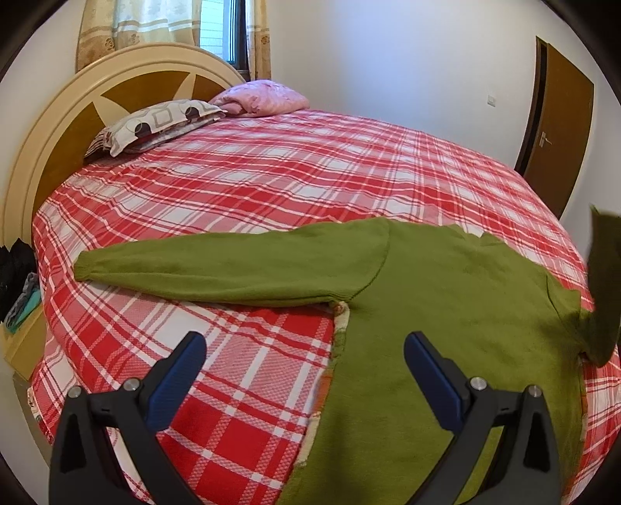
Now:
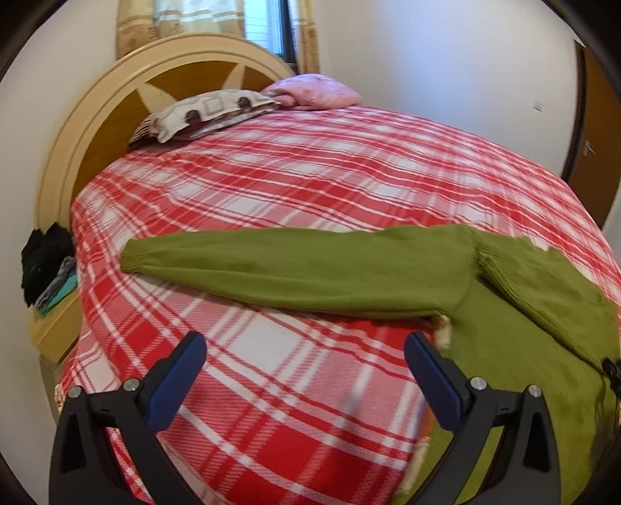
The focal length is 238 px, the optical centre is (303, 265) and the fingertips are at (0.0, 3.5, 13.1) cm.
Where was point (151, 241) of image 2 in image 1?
[99, 251]
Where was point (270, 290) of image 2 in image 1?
[187, 287]
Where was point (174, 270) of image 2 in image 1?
[115, 275]
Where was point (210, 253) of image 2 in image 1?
[144, 259]
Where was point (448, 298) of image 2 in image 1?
[347, 285]
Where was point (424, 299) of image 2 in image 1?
[319, 287]
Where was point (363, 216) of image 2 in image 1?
[281, 217]
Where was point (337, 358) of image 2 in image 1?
[237, 341]
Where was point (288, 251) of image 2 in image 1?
[206, 254]
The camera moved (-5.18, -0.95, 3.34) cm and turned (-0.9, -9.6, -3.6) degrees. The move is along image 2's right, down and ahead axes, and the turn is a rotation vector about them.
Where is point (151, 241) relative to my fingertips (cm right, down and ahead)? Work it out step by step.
In image 1: (99, 251)
Lens distortion: too large to triangulate
Estimated depth ≈ 26.5 cm
Right of the camera ≈ -19.9 cm
Down from the camera ≈ -3.2 cm
Offset = (right, down, depth) - fingertips = (-19.9, -3.2, 26.5) - (0.0, 3.5, 13.1) = (-19.9, -6.7, 13.4) cm
Between the fingers? no
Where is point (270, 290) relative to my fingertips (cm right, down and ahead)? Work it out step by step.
In image 1: (187, 287)
Lens distortion: too large to triangulate
Estimated depth ≈ 20.3 cm
Right of the camera = (x - centre x) · depth / focal length = (270 - 303) · 20.3 / 238 = -2.8 cm
Down from the camera = (y - centre y) · depth / focal length = (290 - 265) · 20.3 / 238 = 2.1 cm
Offset = (right, down, depth) - fingertips = (-2.8, 2.1, 20.3) - (0.0, 3.5, 13.1) = (-2.8, -1.4, 7.2) cm
Between the fingers? no
